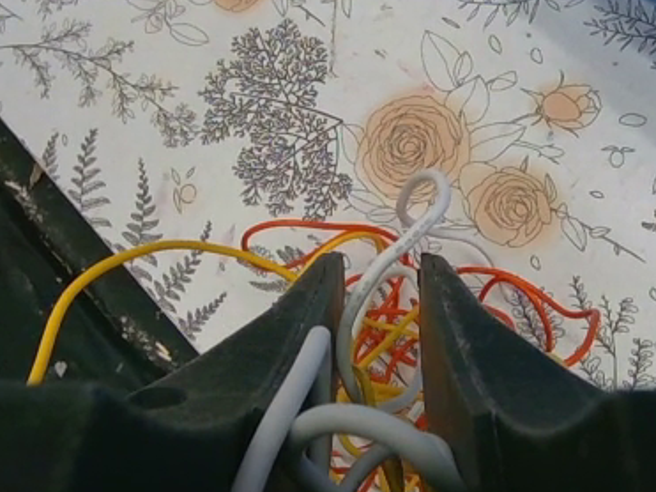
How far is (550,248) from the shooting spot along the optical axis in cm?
22.2

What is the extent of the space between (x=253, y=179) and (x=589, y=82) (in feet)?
0.415

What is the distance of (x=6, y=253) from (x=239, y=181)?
116 mm

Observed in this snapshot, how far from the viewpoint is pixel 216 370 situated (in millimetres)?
89

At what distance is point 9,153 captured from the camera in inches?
12.62

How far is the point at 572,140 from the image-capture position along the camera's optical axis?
22.3 cm

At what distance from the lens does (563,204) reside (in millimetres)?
222

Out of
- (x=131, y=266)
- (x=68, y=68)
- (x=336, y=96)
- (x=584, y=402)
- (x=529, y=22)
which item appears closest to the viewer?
(x=584, y=402)

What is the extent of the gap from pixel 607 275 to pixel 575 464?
0.611 ft

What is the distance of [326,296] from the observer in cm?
12.1

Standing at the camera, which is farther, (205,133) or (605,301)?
(205,133)

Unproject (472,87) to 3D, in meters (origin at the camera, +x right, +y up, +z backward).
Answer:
(0.051, 0.056, -0.238)

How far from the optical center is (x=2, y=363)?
0.302 metres

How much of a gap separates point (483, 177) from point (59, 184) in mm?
178

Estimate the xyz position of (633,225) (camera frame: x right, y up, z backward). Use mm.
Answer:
(97, 6, -213)

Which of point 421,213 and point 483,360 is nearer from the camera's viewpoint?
point 483,360

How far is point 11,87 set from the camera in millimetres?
318

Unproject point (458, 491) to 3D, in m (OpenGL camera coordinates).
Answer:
(0.015, -0.027, -0.080)

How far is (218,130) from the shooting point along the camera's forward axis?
0.275 m

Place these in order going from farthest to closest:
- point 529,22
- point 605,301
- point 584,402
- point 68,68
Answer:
point 68,68 → point 529,22 → point 605,301 → point 584,402

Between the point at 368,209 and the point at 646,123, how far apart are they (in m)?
0.098

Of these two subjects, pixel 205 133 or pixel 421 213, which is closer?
pixel 421 213

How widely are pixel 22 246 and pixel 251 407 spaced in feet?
0.876
